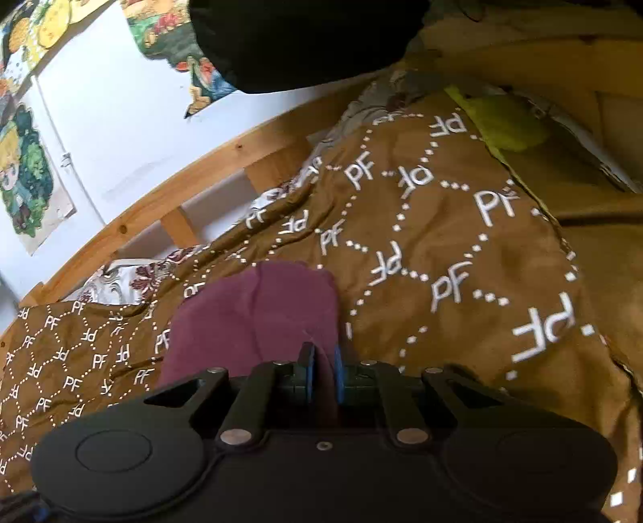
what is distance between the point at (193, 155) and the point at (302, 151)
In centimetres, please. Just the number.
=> 22.2
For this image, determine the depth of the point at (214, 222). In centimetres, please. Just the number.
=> 54.7
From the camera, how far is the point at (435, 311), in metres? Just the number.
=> 0.172
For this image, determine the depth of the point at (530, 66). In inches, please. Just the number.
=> 8.4
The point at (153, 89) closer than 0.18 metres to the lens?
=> No.
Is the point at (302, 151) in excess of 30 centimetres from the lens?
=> Yes.
